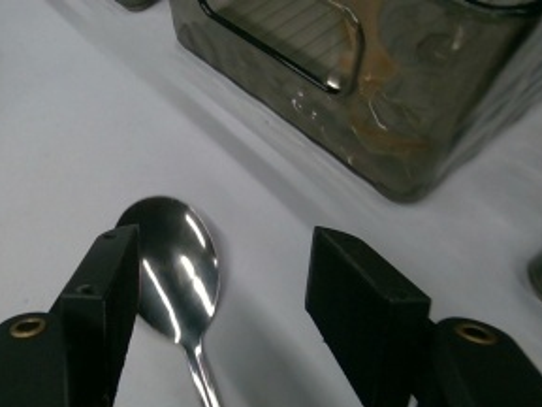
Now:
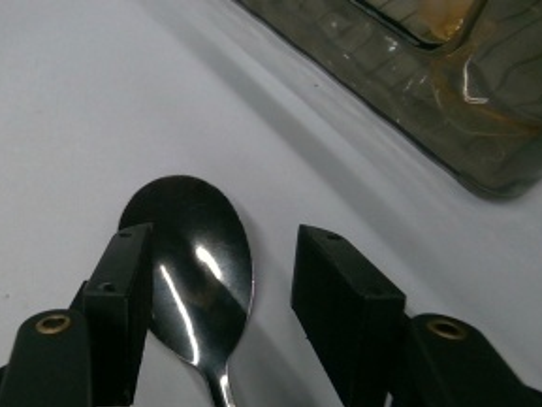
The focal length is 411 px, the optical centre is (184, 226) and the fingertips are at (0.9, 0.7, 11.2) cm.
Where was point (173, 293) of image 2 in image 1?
[157, 288]
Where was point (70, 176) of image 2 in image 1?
[72, 203]
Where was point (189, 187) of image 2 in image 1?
[165, 204]
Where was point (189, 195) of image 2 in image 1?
[166, 210]
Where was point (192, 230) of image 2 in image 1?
[170, 238]
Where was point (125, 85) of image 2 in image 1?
[115, 129]
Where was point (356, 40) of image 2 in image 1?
[291, 88]
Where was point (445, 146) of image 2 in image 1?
[364, 163]
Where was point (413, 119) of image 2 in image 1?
[339, 145]
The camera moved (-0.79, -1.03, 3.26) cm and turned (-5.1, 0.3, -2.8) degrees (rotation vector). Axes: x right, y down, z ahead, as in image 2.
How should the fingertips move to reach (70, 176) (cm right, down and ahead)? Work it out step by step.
In image 1: (72, 203)
Lens distortion: small, but the point shifts too little to triangulate reliably
Depth by eye: about 14.4 cm
Right of the camera = (x - centre x) * depth / focal length = (70 - 184) * 14.4 / 411 = -4.0 cm
Down from the camera = (y - centre y) * depth / focal length = (176 - 226) * 14.4 / 411 = -1.8 cm
From the fingertips = (right, down, depth) - fingertips = (-4.0, -1.8, 14.4) - (0.9, 0.7, 11.2) = (-4.9, -2.5, 3.2) cm
Between the fingers? no
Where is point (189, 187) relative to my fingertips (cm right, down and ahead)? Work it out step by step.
In image 1: (165, 204)
Lens distortion: small
Without the rotation = (165, 204) rotated by (5.1, -0.3, 2.8) degrees = (165, 166)
Shift in x = 165 - 189 = -24 px
Pixels from centre = 165 - 184 = -19 px
Depth = (focal length * move right - pixels from centre * move ahead) / shift = (411 * (-0.79) - (-19) * 3.26) / (-24) = (-324.69 - (-61.94)) / (-24) = -262.75 / (-24) = 10.9 cm
Right of the camera = (x - centre x) * depth / focal length = (189 - 184) * 10.9 / 411 = 0.1 cm
Down from the camera = (y - centre y) * depth / focal length = (187 - 226) * 10.9 / 411 = -1.0 cm
From the fingertips = (right, down, depth) - fingertips = (0.1, -1.0, 10.9) - (0.9, 0.7, 11.2) = (-0.8, -1.7, -0.3) cm
Between the fingers? maybe
